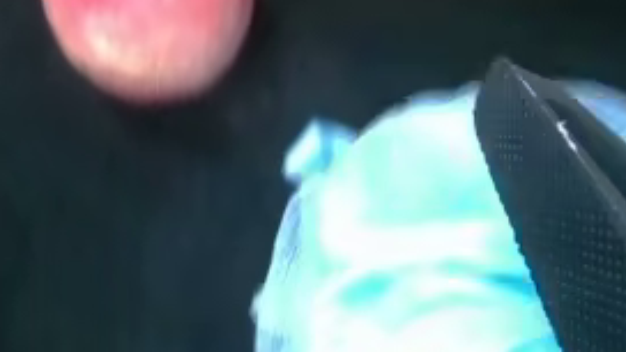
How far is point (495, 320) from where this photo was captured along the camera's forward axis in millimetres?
186

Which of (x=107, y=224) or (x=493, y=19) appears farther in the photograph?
(x=493, y=19)

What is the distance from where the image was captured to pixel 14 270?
0.847 ft

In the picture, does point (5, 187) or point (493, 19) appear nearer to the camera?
point (5, 187)

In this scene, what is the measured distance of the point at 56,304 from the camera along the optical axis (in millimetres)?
260

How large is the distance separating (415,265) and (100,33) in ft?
0.355

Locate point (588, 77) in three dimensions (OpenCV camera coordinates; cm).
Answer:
(9.4, -3.6, 28.8)

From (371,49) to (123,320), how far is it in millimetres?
132

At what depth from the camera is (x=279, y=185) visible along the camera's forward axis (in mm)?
273

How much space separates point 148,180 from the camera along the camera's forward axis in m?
0.266

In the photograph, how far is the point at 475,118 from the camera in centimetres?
14.1

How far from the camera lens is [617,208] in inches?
4.05

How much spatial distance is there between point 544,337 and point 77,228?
156 mm

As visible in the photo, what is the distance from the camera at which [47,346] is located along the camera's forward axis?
0.852 feet

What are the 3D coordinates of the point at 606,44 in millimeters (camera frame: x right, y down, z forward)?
(101, -47, 289)

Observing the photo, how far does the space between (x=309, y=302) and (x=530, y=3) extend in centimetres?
14.4

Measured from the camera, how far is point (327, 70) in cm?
27.5

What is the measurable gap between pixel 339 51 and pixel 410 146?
0.082 m

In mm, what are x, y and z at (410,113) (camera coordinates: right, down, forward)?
(25, -17, 211)

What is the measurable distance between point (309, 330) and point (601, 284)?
117 mm
